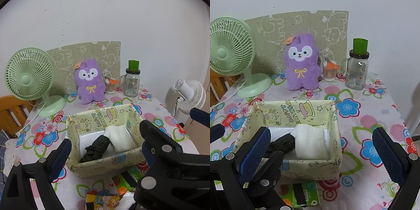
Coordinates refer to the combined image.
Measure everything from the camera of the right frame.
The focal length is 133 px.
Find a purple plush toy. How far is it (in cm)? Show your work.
Position in the image: (301, 62)
Edge pixels: (285, 64), (317, 60)
Apparent span = √((317 - 285)² + (64 - 60)²) = 32 px
Real span ≈ 12.3 cm
Distance from the camera = focal length × real span / apparent span = 133 × 12.3 / 32 = 51.1 cm
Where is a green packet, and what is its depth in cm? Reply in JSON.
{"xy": [303, 194], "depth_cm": 19.0}
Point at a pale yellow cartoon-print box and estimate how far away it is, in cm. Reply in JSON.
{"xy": [309, 167], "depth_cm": 18.1}
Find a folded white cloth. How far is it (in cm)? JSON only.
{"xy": [310, 143], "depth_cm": 26.7}
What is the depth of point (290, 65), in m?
0.478
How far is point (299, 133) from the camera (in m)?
0.283
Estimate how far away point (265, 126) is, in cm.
32.3
